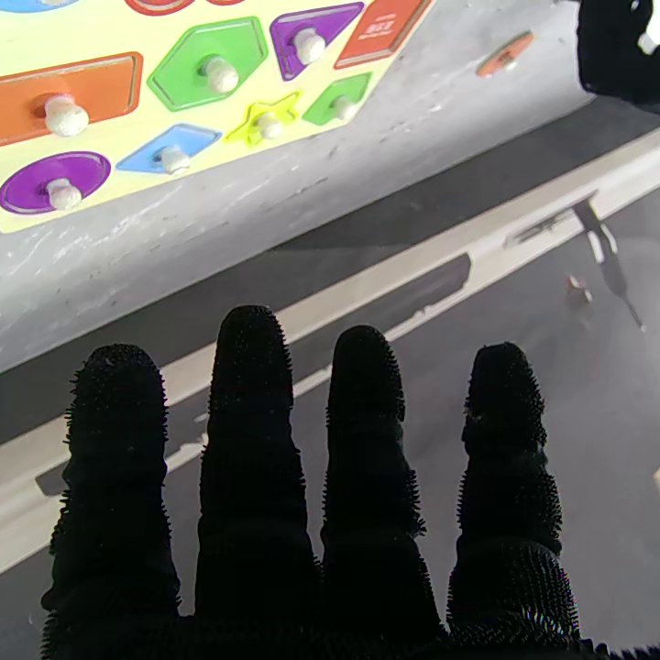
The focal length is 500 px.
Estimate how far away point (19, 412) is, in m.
0.465
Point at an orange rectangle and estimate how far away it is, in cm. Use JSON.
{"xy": [3, 102], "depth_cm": 16.4}
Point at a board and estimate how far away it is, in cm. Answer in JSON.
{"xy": [113, 94], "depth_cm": 19.1}
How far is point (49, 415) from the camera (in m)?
0.475
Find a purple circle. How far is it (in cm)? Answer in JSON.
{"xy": [81, 166], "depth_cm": 22.3}
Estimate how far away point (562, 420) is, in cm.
77.3
